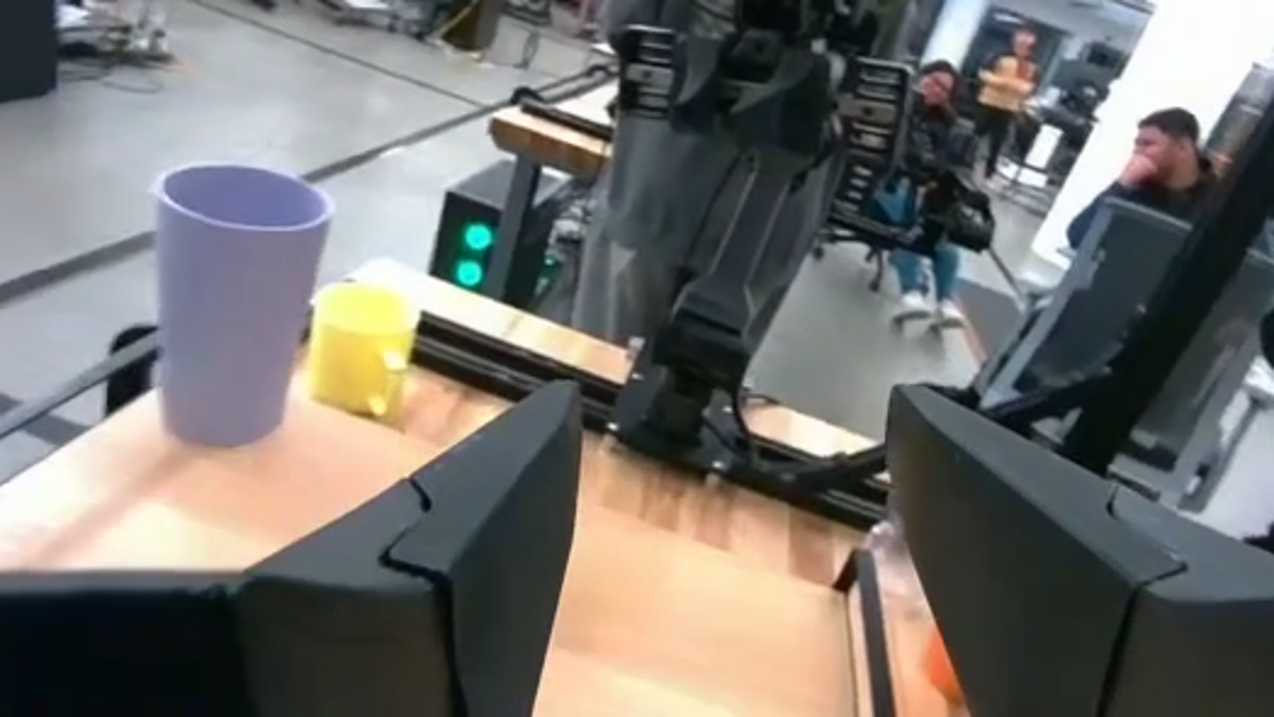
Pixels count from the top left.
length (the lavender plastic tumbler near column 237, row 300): 0.144 m
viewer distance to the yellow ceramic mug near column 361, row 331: 0.633 m
